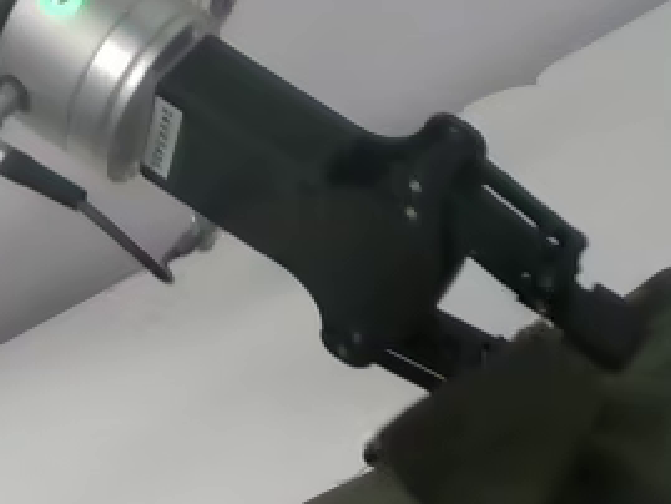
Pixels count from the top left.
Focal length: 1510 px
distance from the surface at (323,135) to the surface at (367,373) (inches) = 7.7
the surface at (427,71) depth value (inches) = 35.0
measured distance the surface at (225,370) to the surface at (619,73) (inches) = 11.9
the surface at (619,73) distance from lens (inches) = 32.6
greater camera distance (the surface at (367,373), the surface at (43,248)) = surface at (43,248)
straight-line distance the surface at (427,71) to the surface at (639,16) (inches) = 5.6
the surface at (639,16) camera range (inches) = 36.7
